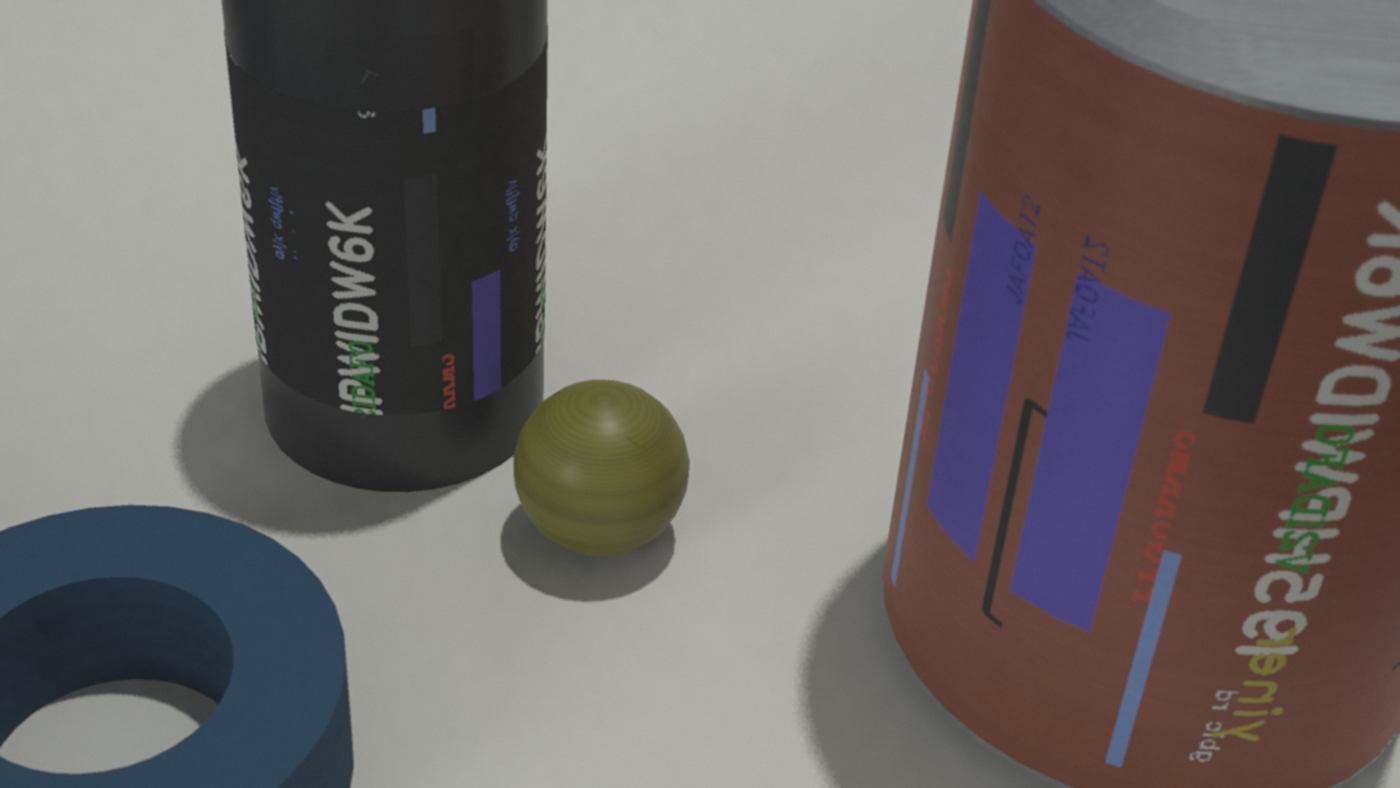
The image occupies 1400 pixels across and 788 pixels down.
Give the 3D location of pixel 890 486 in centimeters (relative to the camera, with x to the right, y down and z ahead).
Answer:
(2.9, 1.4, 30.7)

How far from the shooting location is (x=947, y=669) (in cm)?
26.3

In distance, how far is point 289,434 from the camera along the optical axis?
0.988 feet

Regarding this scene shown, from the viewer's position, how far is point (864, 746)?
0.876 ft

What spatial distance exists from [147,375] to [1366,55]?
19.7 cm

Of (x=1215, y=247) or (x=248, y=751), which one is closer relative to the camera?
(x=1215, y=247)

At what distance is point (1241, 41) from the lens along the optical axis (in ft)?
0.639

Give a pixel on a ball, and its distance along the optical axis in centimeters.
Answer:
[601, 467], 27.5 centimeters

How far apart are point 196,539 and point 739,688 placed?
0.074 m

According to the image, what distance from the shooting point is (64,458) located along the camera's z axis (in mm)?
302

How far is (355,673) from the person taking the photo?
27.2 centimetres

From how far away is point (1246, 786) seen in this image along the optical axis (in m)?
0.253

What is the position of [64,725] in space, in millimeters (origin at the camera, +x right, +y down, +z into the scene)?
(-82, 43, 262)

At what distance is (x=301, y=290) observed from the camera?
0.280m

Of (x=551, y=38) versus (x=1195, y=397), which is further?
(x=551, y=38)

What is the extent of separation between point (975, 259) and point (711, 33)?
19.1 cm

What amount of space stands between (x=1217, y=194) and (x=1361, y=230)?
0.56 inches

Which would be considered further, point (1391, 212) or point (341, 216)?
point (341, 216)
